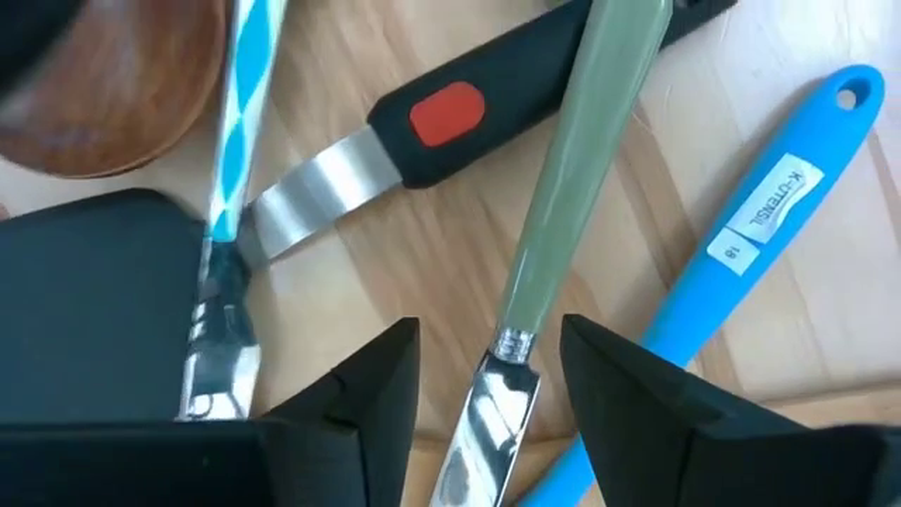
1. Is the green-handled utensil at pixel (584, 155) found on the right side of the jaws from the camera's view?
yes
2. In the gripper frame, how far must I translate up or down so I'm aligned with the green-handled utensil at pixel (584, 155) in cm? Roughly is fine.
up by 4 centimeters
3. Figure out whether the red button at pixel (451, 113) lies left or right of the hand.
left
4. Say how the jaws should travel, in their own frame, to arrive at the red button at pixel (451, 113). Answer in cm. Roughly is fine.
left by 1 centimeter, up by 5 centimeters and forward by 3 centimeters
